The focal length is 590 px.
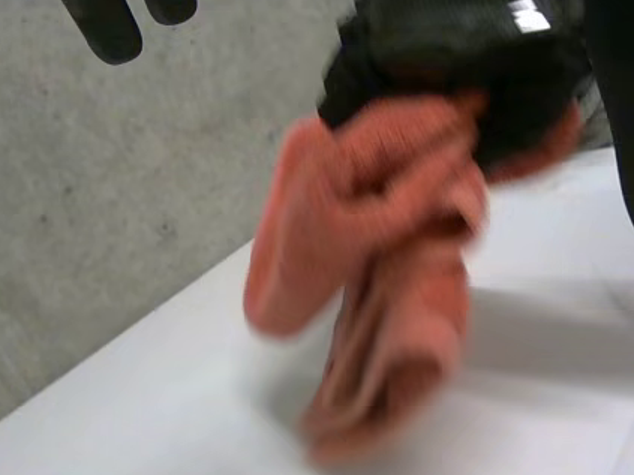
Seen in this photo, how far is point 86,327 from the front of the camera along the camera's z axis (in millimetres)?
659

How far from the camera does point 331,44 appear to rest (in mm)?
889

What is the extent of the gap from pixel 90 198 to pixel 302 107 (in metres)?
0.334

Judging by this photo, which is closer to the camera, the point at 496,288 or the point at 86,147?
the point at 496,288

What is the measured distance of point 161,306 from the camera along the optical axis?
70.7cm

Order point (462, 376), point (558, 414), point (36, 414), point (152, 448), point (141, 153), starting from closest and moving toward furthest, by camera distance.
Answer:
1. point (558, 414)
2. point (462, 376)
3. point (152, 448)
4. point (36, 414)
5. point (141, 153)

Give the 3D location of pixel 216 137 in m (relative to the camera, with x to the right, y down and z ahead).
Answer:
(-0.129, -0.131, 0.761)

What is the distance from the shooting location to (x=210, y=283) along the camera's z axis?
0.707 meters

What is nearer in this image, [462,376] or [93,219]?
[462,376]

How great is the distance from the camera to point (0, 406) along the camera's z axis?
60.6cm

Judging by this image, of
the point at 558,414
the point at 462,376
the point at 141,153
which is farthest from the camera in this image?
the point at 141,153

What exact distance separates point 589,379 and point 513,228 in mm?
211

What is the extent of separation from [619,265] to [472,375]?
0.139m

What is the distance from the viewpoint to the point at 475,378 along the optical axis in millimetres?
365

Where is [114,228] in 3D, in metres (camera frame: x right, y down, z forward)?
(-0.228, -0.011, 0.677)

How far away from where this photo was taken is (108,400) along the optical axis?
1.777 feet

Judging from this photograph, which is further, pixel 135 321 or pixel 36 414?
pixel 135 321

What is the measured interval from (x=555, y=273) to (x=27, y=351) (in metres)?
0.515

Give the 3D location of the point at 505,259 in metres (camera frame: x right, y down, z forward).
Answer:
(0.154, 0.018, 0.475)

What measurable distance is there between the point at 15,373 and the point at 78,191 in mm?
195

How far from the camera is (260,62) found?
0.803m

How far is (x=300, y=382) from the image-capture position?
1.436 ft

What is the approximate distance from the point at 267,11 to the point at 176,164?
0.263 m
